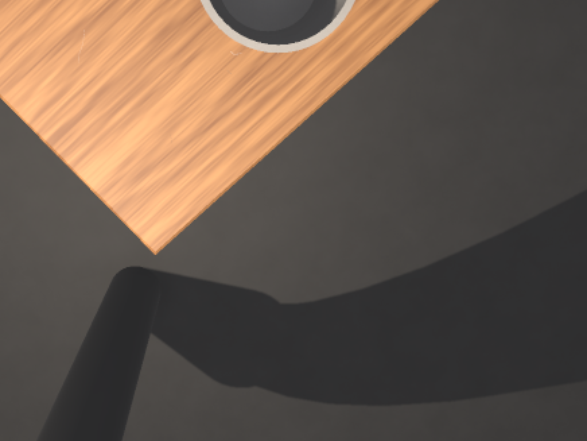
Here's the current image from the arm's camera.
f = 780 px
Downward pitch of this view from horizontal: 75 deg
